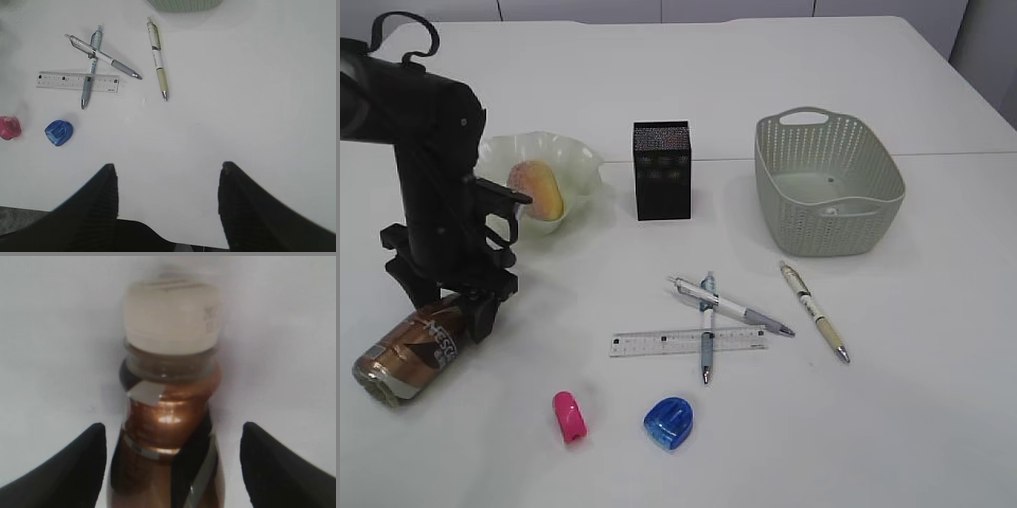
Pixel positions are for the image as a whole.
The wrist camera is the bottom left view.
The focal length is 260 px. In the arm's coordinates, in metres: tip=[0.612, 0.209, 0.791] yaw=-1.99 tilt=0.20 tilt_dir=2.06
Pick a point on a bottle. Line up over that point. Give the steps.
Bottle: pixel (168, 413)
Spot straight below the gripper: (173, 441)
Error right in the picture: about 0.001 m
Error up in the picture: about 0.035 m
Picture right, in the arm's axes = (cos(yaw), sin(yaw)) = (cos(-1.99), sin(-1.99)) = (-0.407, -0.913)
Picture up, in the arm's axes = (-sin(yaw), cos(yaw)) = (0.913, -0.407)
Move = error right * picture right + error up * picture up = 0.001 * (-0.407, -0.913) + 0.035 * (0.913, -0.407) = (0.032, -0.015) m
Goal = tip + move = (0.612, 0.209) + (0.032, -0.015) = (0.644, 0.194) m
Distance to move = sqrt(0.032^2 + (-0.015)^2) = 0.035 m
Lined up already (within 0.02 m)? 0.035 >= 0.02, so no
